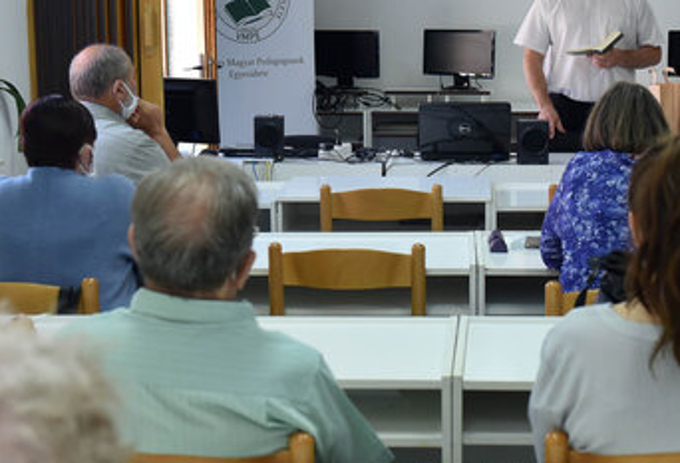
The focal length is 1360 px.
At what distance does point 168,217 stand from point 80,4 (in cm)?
462

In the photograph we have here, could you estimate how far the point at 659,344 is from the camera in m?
2.22

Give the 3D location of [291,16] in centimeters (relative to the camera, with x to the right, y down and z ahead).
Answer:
(-32, -140, 888)

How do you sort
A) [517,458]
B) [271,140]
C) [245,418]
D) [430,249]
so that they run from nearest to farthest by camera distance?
[245,418]
[517,458]
[430,249]
[271,140]

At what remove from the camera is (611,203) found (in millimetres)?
3826

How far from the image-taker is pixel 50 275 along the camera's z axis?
12.8ft

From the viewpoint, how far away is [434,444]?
2981 mm

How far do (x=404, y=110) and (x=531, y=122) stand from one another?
314 cm

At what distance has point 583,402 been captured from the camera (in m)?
2.30

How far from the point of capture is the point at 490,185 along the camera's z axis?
5398 millimetres

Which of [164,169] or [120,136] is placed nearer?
[164,169]

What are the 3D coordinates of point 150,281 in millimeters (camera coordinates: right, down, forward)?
(-318, 84, 2289)

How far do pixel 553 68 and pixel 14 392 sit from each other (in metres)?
6.33

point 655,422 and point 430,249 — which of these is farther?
point 430,249

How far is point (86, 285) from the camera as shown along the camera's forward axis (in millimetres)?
3624

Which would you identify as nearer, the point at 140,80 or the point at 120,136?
the point at 120,136

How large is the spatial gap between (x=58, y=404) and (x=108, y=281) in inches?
114

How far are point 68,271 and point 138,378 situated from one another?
1.74 meters

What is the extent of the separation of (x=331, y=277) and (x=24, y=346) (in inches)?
108

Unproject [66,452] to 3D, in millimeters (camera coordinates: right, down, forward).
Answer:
(-210, 170, 1049)

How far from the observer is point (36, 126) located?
3.89 meters

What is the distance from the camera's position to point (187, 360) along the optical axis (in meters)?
2.22

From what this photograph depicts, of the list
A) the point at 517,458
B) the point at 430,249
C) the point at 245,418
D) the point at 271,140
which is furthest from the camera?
the point at 271,140
